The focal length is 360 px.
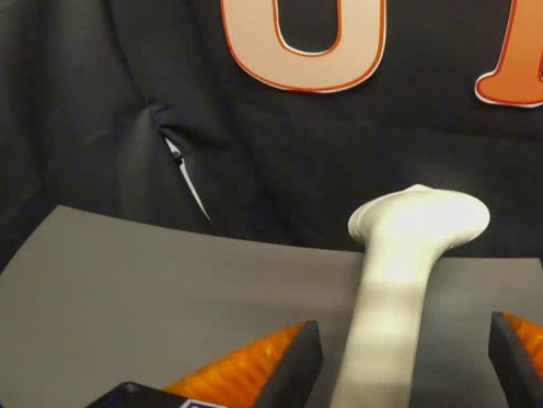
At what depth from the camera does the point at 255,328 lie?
251 mm

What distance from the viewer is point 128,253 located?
1.145ft

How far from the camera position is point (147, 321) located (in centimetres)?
27.4

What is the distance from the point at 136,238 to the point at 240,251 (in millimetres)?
128

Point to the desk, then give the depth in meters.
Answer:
[133,293], 0.302 meters

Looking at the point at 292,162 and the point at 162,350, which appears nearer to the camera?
the point at 162,350

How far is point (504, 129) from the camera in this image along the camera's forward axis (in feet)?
1.616

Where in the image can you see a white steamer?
(390, 325)

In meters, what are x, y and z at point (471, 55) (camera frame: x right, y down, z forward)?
(0.293, -0.271, 0.449)

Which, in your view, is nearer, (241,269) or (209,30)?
(241,269)

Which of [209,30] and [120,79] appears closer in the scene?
[209,30]

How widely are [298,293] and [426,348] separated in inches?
4.16

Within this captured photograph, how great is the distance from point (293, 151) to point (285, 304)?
0.549 m

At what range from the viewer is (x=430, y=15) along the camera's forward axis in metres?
0.444

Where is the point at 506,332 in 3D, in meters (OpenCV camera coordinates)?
(0.088, 0.063, 0.113)

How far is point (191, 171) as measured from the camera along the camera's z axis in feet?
3.338

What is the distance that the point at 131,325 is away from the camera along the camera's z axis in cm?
27.3

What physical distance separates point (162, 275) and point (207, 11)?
611mm

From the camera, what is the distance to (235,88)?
0.741 meters
